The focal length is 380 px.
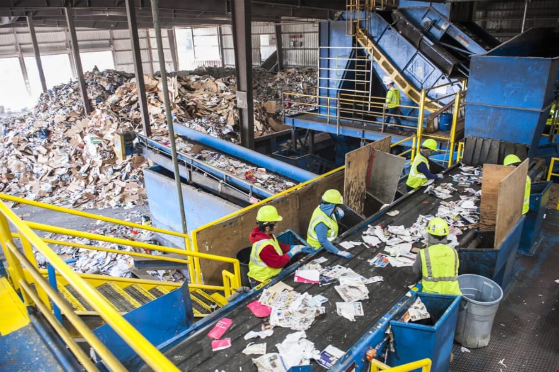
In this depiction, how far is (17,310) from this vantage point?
249 cm

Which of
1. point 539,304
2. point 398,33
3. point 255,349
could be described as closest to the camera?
point 255,349

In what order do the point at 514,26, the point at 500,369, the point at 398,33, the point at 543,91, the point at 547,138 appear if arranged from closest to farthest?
1. the point at 500,369
2. the point at 543,91
3. the point at 547,138
4. the point at 398,33
5. the point at 514,26

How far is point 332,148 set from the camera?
1473 cm

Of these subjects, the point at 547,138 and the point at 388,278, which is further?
the point at 547,138

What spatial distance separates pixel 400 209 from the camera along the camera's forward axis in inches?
231

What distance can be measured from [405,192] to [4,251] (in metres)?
6.29

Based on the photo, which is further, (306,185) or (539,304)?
(306,185)

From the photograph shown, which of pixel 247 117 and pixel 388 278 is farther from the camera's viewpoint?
pixel 247 117

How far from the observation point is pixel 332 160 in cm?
1454

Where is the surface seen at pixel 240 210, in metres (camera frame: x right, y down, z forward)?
(-0.59, 0.37, 5.84)

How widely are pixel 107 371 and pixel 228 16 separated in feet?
79.2

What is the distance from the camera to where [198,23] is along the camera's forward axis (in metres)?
28.7

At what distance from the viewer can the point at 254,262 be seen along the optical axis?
174 inches

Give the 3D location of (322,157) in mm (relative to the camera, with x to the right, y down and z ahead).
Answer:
(1487, -978, 13352)

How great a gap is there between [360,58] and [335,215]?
7.70 m

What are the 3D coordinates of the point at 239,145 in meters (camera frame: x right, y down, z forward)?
(-1.03, -1.03, 9.73)

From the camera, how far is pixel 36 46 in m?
20.1

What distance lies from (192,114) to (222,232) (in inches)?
427

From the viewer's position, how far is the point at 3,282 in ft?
8.70

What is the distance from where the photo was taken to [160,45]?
4.13 meters

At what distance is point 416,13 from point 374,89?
2612mm

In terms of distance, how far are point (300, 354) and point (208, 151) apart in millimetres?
7333
